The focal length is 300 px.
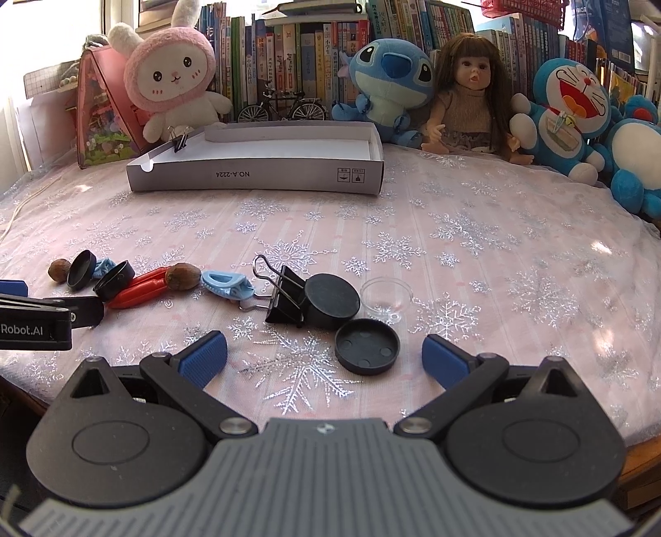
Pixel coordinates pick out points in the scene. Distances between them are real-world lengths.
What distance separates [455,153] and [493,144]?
0.297 feet

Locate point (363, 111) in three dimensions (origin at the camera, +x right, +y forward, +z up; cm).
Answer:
(6.0, 45.4, 24.5)

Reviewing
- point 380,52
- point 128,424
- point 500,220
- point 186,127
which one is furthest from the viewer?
point 186,127

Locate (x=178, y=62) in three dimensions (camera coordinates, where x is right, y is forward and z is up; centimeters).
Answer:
(-24.1, 38.0, 32.5)

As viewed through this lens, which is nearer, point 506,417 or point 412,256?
point 506,417

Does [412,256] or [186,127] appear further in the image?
[186,127]

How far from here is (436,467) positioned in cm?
4.3

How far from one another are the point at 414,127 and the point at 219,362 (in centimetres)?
47.7

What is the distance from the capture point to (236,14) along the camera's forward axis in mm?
454

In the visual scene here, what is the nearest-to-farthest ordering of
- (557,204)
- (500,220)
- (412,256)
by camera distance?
(412,256)
(500,220)
(557,204)

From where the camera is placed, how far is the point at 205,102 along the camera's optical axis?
18.90 inches

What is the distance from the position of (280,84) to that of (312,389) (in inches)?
23.79

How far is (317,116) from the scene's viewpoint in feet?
1.79

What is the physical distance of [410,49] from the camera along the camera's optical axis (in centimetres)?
39.3

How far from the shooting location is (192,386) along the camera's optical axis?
70 mm

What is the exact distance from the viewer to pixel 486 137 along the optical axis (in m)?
0.45

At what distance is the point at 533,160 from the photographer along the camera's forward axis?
0.44 metres

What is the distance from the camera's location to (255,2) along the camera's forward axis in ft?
1.45

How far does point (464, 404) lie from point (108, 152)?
2.186 feet

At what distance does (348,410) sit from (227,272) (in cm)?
11.0

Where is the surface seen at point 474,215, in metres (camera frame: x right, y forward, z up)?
(0.146, 0.277, 0.047)

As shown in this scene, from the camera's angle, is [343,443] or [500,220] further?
[500,220]

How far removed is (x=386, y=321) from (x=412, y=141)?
0.37 m
